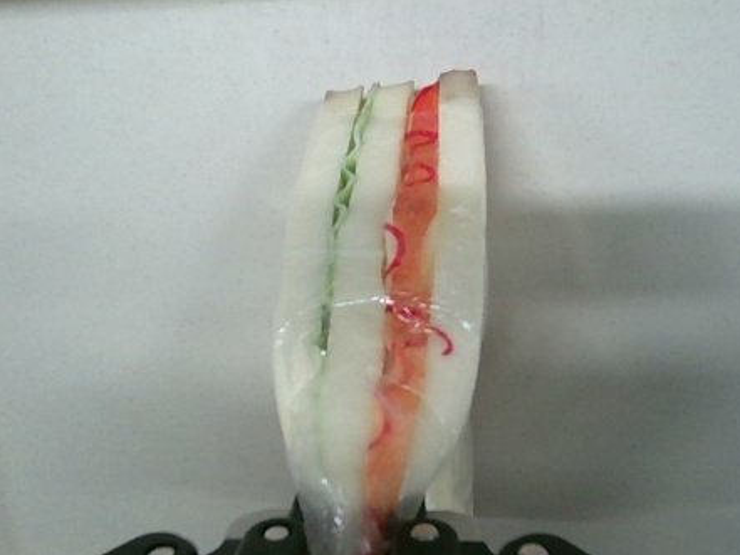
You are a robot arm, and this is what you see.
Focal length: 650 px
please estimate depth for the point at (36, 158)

23.2 centimeters

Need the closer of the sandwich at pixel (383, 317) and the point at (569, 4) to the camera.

the sandwich at pixel (383, 317)

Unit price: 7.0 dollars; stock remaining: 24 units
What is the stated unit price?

7.0 dollars

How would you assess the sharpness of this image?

The image is somewhat soft and lacks fine detail.

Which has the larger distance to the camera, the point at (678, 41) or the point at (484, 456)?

the point at (484, 456)

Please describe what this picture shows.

The picture shows a sandwich in clear wrapping, with green and orange-red fillings between white slices, against a plain pale surface, with dark gripper jaws at the bottom edge.

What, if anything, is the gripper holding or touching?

The gripper appears to be holding the lower end of a wrapped sandwich.

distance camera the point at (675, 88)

19.1 centimeters

